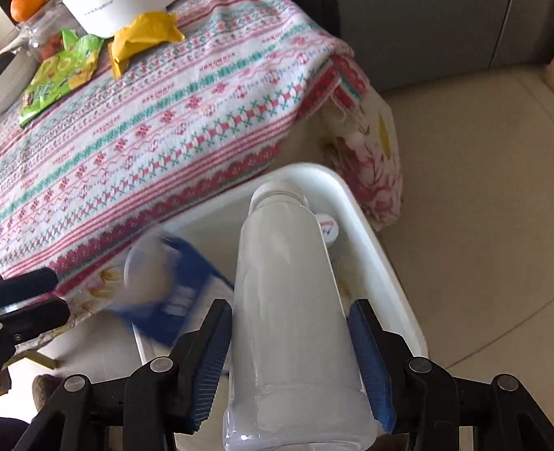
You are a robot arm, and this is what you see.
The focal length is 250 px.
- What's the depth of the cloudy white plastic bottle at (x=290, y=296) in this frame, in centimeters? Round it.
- 12 cm
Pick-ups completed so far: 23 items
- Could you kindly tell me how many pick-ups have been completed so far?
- So far, 23 items have been picked up.
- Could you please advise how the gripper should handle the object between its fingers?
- Keep a gentle, even grip on both sides so that it neither slips nor gets squashed.
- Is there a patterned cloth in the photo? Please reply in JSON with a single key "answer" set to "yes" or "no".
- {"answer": "yes"}
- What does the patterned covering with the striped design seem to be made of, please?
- It seems to be made of fabric.
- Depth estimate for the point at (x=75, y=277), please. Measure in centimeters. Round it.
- 23 cm
